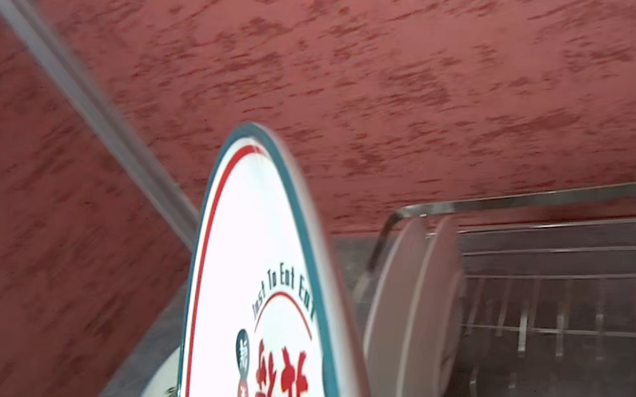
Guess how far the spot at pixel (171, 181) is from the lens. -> 91.2 cm
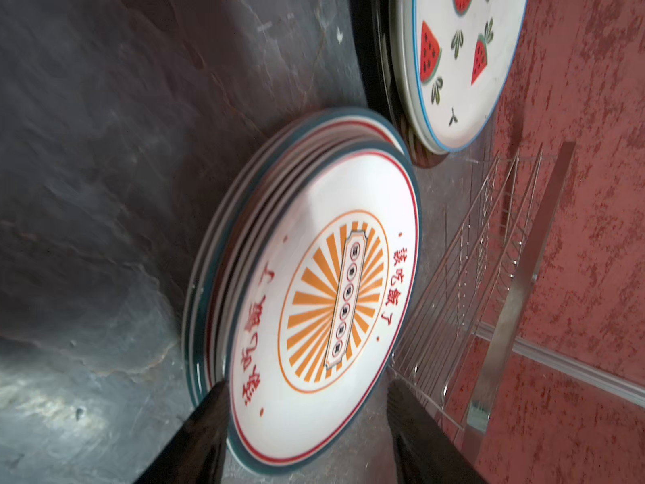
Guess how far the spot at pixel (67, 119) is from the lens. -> 8.0 cm
